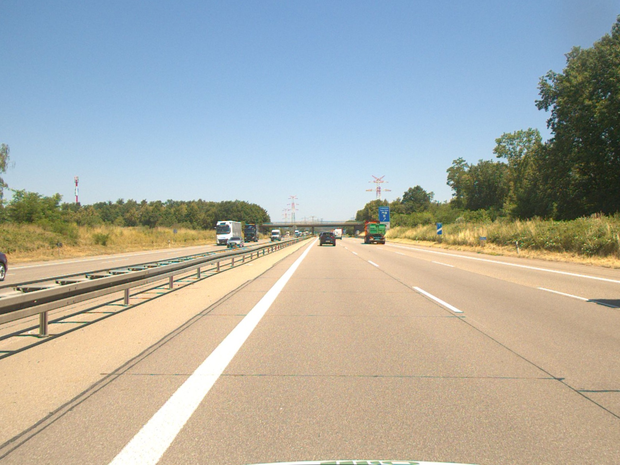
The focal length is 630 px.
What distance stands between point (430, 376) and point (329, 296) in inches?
332

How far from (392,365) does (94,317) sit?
6.59 meters

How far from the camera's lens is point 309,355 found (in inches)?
308

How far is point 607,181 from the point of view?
202 feet

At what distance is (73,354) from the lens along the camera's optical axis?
8.03 m

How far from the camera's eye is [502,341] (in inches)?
350

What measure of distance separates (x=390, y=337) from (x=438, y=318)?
7.51 feet

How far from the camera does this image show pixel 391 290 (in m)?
16.8

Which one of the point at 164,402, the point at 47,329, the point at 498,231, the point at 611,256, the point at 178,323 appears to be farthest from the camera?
the point at 498,231

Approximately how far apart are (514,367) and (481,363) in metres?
0.40

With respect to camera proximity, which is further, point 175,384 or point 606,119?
point 606,119

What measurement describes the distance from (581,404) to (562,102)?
6003 cm

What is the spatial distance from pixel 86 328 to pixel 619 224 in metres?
33.4

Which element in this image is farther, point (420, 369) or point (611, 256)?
point (611, 256)

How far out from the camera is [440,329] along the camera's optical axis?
32.8 ft

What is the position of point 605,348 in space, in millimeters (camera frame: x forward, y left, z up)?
(8358, -4021, -1504)

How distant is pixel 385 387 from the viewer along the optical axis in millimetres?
6229

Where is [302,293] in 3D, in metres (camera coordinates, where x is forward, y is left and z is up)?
(15.91, 0.18, -1.47)

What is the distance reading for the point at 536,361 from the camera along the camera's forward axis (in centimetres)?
752

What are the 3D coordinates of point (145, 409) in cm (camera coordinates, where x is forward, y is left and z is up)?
(552, 142, -147)

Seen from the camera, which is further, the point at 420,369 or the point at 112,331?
the point at 112,331

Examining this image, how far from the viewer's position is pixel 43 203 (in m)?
65.7

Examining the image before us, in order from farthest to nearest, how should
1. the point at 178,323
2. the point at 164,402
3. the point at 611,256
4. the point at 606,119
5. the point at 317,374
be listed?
the point at 606,119 → the point at 611,256 → the point at 178,323 → the point at 317,374 → the point at 164,402
